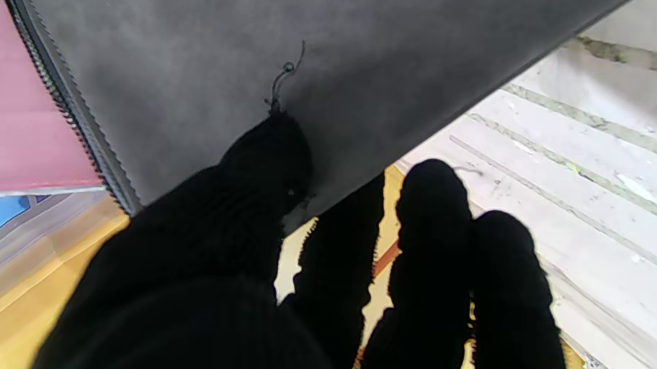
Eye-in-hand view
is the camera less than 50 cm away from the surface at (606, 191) Yes.
